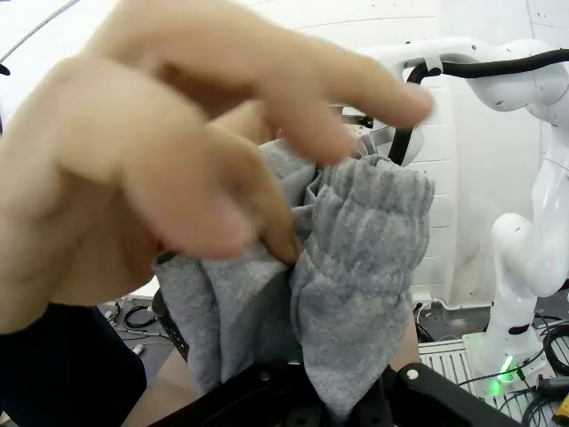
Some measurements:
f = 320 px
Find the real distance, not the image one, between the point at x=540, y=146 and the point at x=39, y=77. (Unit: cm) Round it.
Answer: ~347 centimeters
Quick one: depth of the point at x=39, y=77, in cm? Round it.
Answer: ~183 centimeters
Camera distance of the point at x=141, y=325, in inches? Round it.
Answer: ~88 inches
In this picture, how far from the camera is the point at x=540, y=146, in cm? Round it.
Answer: ~137 centimeters
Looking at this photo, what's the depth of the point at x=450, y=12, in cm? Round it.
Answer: ~129 centimeters
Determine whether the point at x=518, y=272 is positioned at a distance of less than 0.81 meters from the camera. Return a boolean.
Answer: true
